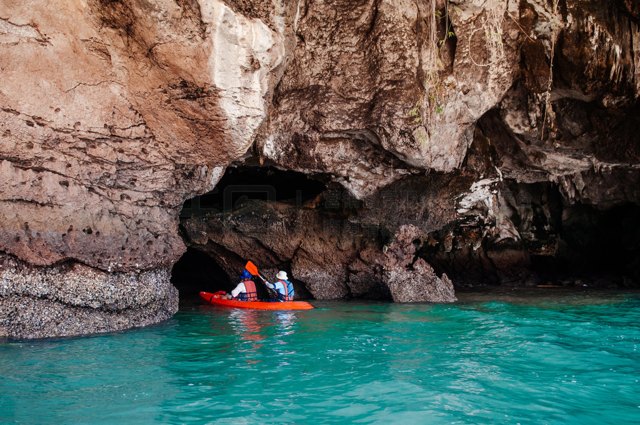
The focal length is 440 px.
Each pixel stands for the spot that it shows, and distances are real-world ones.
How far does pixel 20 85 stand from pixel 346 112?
4320 mm

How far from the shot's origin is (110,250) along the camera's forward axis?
6062mm

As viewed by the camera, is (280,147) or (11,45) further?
(280,147)

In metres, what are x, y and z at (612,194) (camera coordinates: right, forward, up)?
(6.86, 10.22, 0.43)

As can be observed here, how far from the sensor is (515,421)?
3045 mm

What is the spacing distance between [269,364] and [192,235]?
6198mm

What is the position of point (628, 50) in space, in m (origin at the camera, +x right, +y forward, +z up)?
(4.15, 5.85, 2.17)

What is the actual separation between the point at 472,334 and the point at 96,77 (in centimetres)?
583

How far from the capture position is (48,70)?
5.13m

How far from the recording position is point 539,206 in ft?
40.3

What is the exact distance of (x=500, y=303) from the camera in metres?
8.54

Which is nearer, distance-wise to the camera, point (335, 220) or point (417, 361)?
point (417, 361)

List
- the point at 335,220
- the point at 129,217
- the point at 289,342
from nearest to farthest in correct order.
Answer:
the point at 289,342, the point at 129,217, the point at 335,220

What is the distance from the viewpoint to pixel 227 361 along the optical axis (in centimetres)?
455

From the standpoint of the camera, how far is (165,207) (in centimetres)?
702

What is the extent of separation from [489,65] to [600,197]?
19.8ft

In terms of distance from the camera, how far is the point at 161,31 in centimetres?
479

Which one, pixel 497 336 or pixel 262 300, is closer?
pixel 497 336

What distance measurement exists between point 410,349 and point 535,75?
14.4 feet

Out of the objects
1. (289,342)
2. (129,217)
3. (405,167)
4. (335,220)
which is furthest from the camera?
(335,220)

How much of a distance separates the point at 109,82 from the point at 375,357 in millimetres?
4634

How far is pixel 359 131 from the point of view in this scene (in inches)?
283

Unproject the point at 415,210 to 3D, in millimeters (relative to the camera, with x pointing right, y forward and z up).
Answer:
(1988, 9016, 45)
